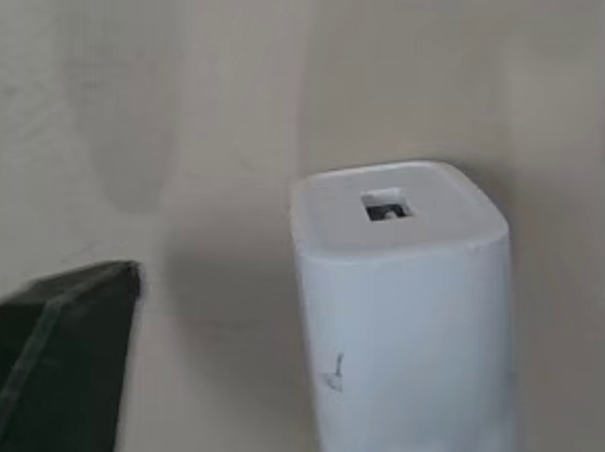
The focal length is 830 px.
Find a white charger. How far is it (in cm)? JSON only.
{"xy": [403, 267], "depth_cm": 9.3}
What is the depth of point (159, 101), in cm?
11.9
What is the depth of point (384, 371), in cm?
9.5
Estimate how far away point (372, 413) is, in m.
0.096
